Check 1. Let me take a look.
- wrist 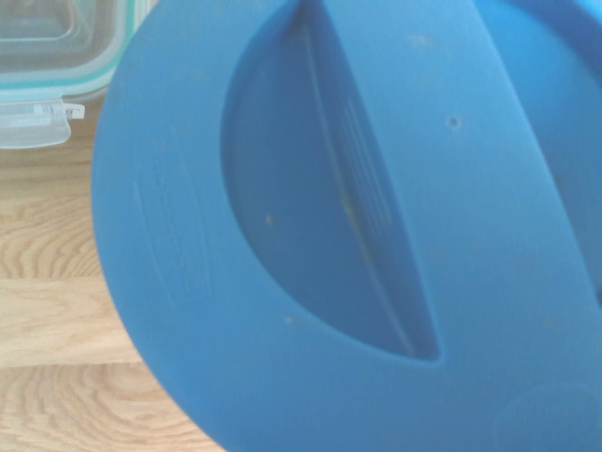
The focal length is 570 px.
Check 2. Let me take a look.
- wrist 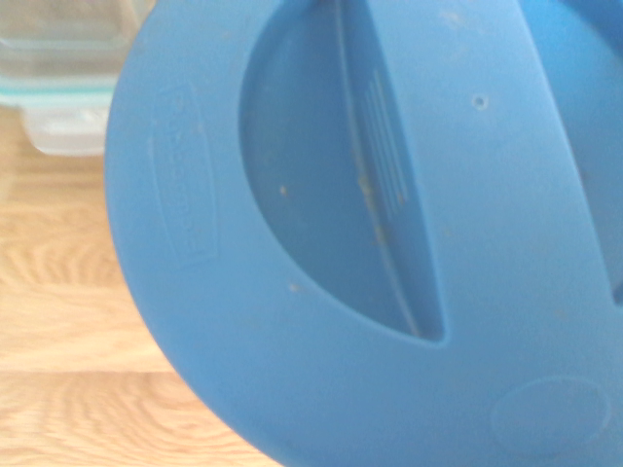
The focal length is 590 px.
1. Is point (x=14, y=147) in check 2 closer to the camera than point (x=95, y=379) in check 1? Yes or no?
no
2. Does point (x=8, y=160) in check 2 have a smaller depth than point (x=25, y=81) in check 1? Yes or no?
no
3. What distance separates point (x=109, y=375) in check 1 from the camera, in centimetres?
32.7
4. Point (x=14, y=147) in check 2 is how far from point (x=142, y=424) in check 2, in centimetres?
19.0
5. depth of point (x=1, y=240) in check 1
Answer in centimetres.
34.6
